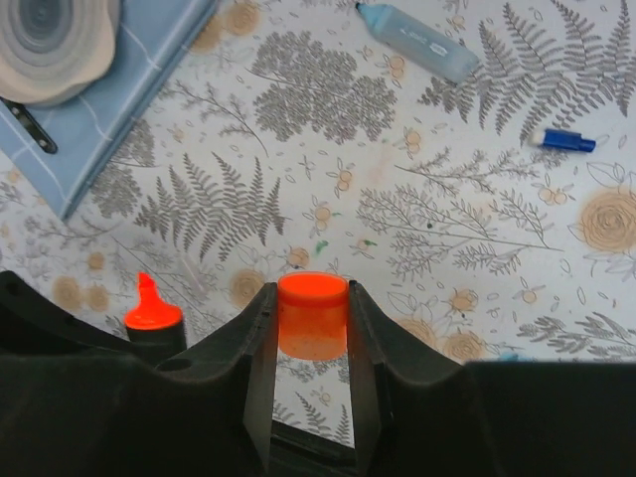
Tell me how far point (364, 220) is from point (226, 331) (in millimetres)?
236

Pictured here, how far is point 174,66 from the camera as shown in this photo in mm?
351

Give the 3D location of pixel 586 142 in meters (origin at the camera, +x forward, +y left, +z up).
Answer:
(0.263, -0.183, 0.068)

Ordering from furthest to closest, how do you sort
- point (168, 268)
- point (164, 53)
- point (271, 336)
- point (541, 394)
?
point (168, 268) > point (164, 53) > point (271, 336) > point (541, 394)

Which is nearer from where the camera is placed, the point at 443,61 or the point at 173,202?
the point at 443,61

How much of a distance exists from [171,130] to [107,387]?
1.209 ft

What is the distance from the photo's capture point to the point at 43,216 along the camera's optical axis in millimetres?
414

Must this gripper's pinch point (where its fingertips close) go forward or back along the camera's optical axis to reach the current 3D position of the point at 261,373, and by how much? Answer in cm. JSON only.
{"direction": "back", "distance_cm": 6.0}

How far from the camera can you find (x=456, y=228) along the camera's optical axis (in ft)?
0.991

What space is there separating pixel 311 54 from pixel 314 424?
321mm

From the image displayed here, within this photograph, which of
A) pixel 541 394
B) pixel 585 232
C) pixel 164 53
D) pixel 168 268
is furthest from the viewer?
pixel 168 268

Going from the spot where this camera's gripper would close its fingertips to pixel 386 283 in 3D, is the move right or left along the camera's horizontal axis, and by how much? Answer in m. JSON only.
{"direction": "right", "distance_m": 0.057}

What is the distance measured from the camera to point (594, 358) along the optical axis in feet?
0.931

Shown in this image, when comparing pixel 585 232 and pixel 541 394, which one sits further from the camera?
pixel 585 232

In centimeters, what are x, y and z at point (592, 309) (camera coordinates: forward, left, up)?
(28.1, -20.0, -4.9)

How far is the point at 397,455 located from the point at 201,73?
1.188 ft

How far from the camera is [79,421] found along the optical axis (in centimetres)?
3.1

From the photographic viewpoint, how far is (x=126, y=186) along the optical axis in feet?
1.250

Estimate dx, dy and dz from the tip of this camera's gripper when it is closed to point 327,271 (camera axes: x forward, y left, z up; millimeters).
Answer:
(184, -9, -5)

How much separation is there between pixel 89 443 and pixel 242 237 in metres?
0.326

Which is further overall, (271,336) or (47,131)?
(47,131)

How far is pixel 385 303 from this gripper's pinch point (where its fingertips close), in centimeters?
18.5

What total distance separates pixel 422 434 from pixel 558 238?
0.939 feet

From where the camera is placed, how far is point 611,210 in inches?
10.73

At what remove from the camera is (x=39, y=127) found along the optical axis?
39.5 cm

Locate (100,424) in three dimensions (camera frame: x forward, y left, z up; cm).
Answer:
(3.2, 1.8, -1.5)

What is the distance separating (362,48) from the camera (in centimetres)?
30.9
